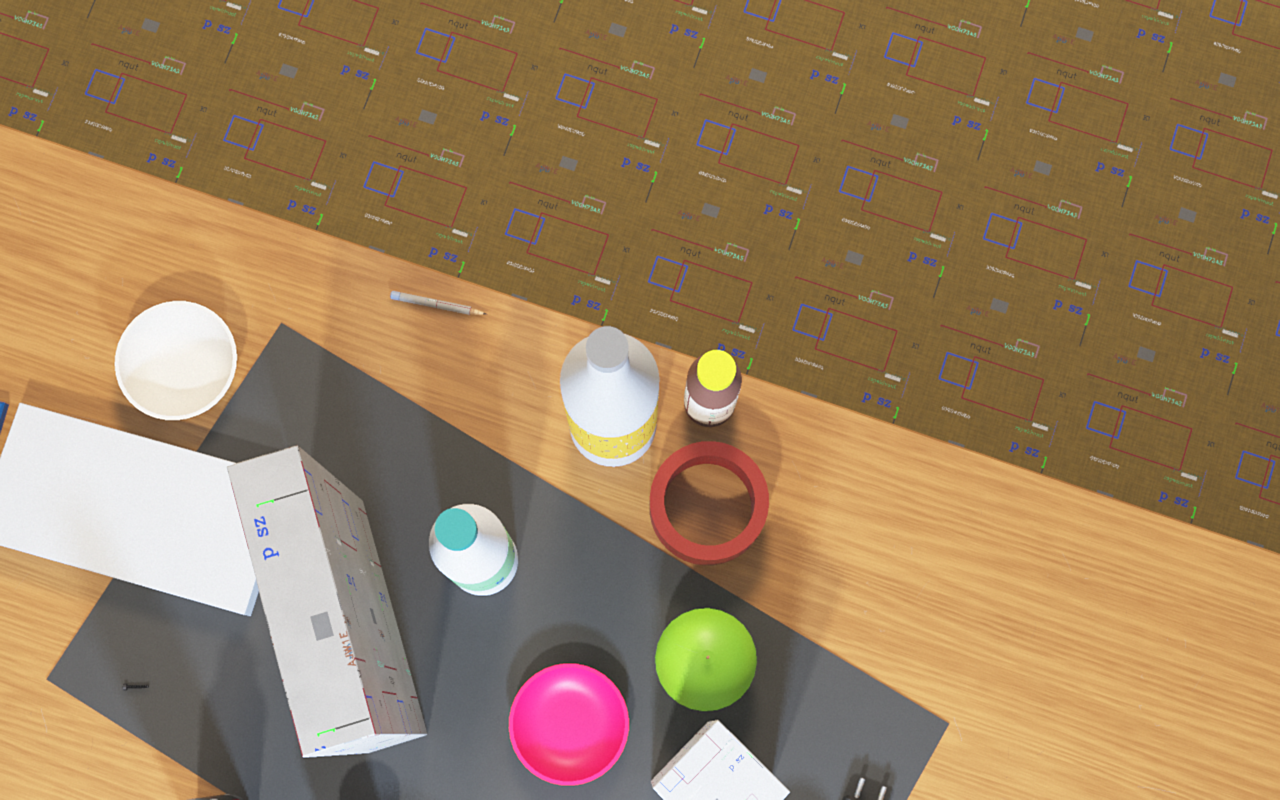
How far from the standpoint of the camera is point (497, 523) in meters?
1.35

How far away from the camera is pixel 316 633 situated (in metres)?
1.18

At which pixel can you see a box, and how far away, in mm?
(325, 606), 1187 mm

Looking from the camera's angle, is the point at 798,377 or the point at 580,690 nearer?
the point at 580,690

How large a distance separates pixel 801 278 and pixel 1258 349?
642 millimetres

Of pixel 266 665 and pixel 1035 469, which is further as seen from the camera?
pixel 1035 469

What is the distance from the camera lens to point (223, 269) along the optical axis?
60.49 inches

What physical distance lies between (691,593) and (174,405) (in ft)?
1.56

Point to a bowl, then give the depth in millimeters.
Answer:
(175, 360), 1517 millimeters

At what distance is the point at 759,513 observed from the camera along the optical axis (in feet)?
4.75

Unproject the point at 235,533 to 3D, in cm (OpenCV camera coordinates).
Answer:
(-34.1, 11.2, 146.5)

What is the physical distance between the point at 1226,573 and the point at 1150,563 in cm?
6.5

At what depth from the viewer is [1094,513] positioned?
4.910 feet

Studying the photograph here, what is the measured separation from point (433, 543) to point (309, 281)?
321 mm

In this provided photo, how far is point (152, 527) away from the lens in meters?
1.47

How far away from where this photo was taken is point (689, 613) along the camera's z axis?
4.684 feet

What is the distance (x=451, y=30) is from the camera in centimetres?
250.7

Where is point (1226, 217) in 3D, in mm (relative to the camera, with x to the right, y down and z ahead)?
(828, -258, 2455)
